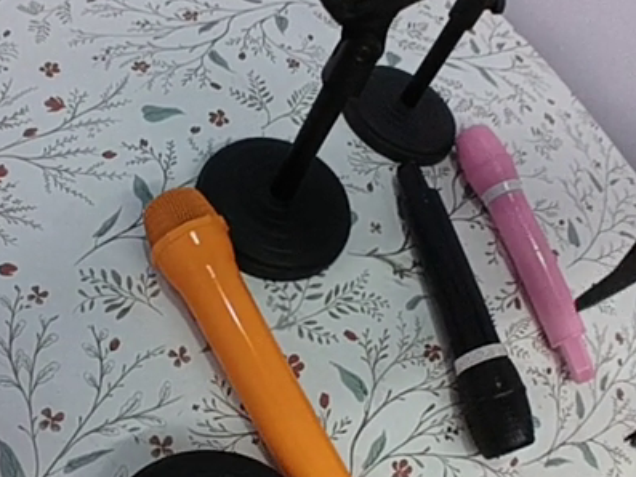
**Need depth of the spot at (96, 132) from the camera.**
14.4 in

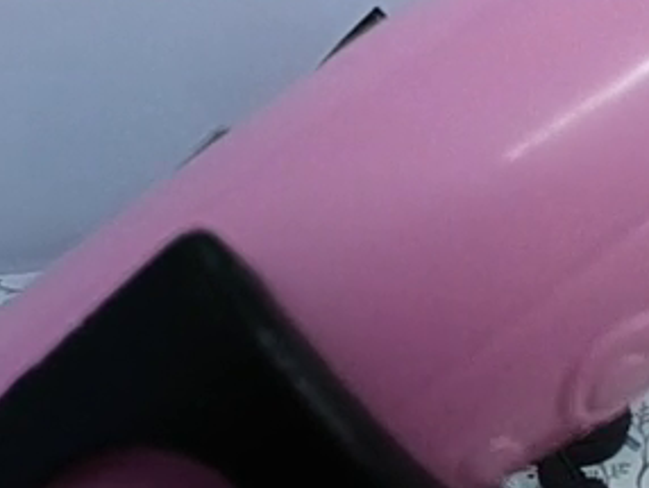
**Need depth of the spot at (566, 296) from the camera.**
1.6 in

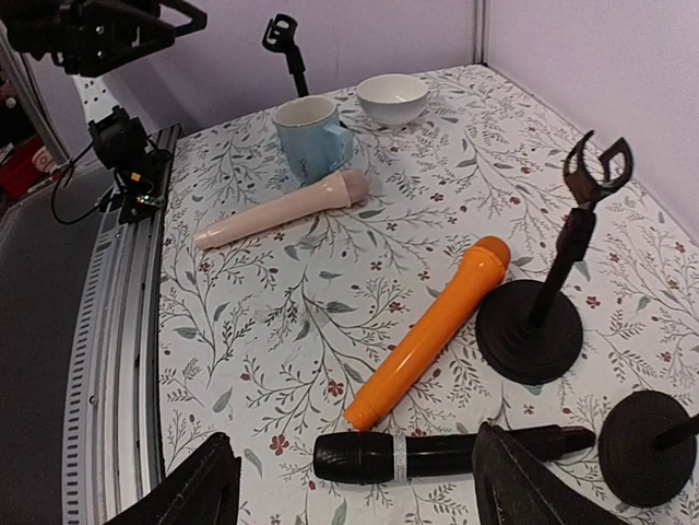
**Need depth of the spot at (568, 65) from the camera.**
20.9 in

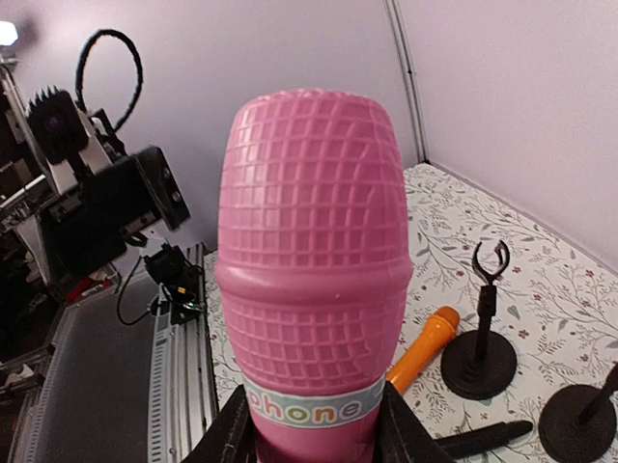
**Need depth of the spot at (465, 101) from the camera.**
27.2 in

